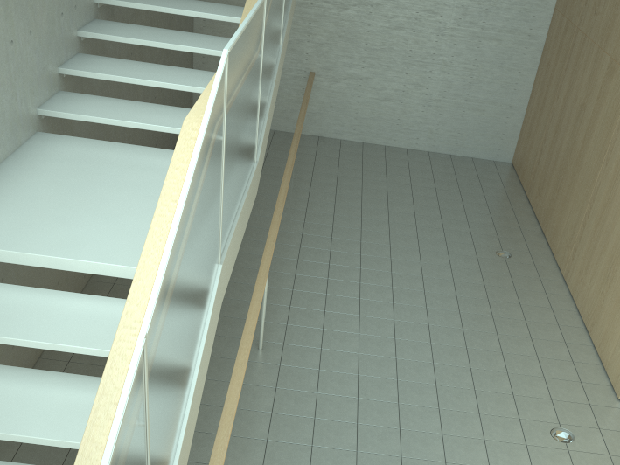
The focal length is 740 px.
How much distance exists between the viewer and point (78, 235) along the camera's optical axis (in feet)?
13.6

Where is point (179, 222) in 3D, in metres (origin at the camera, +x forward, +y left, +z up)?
(2.66, 0.45, 0.03)

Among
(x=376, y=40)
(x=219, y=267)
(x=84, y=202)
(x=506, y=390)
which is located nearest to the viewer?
(x=219, y=267)

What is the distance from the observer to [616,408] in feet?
19.5

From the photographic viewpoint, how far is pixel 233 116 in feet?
12.9

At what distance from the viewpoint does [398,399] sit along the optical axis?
573cm

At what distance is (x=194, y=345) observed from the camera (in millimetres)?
3300

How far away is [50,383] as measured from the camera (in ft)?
11.2

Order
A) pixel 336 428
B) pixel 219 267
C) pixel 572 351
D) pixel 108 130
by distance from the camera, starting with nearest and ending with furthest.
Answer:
1. pixel 219 267
2. pixel 336 428
3. pixel 572 351
4. pixel 108 130

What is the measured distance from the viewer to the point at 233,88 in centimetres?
382

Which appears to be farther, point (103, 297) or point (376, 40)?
point (376, 40)

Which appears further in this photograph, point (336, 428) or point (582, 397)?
point (582, 397)

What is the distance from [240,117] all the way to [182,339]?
1578 millimetres

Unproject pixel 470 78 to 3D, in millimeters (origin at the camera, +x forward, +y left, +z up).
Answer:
(11026, -2210, 2046)

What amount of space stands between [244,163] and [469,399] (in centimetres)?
268

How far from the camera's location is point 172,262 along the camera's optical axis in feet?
8.63

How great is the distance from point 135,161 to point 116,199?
0.66 m

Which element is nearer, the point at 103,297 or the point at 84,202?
the point at 103,297

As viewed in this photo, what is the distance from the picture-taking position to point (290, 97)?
11294 millimetres

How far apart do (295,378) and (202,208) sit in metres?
2.96

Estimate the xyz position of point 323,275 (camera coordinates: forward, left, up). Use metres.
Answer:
(7.51, -0.14, -0.43)

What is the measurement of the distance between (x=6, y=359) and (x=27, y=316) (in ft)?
5.60

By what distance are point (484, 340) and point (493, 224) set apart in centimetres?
281
